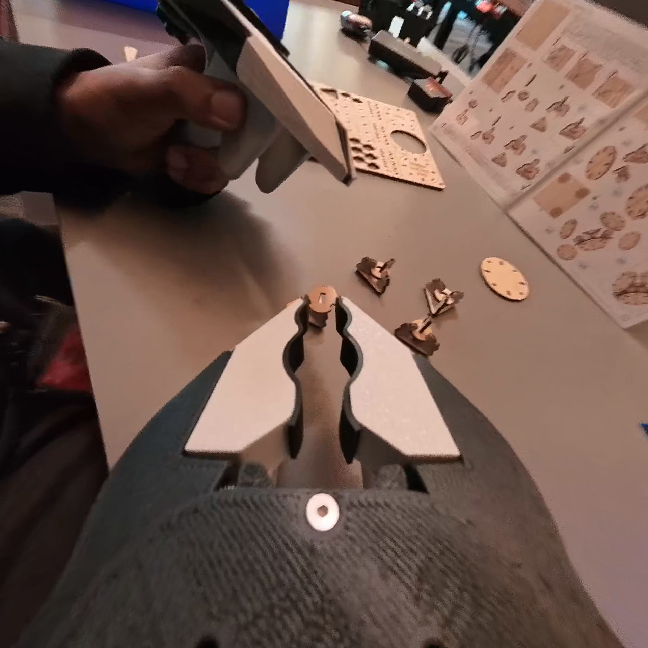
How far is point column 609, row 472 from where the picture was taken?
a) 20 centimetres b) 10 centimetres
a
Which lies at the greater depth: point column 99, row 446 or point column 521, row 265?
a) point column 521, row 265 b) point column 99, row 446
a
how far is point column 269, row 305 from point column 412, row 337 in real life
a) 15 centimetres b) 22 centimetres c) 31 centimetres d) 11 centimetres
d
Order point column 241, row 45 and point column 269, row 305 by distance to the camera: which is closest?
a) point column 241, row 45 b) point column 269, row 305
a
Point column 310, row 133 vs point column 412, row 337, which is nearer the lens?
a) point column 310, row 133 b) point column 412, row 337
a
Distance, point column 310, row 133 to point column 241, row 45?
a) 9 centimetres b) 4 centimetres
b
In the actual world, point column 521, row 265 is how far from point column 609, row 472?
a) 20 centimetres b) 36 centimetres
a
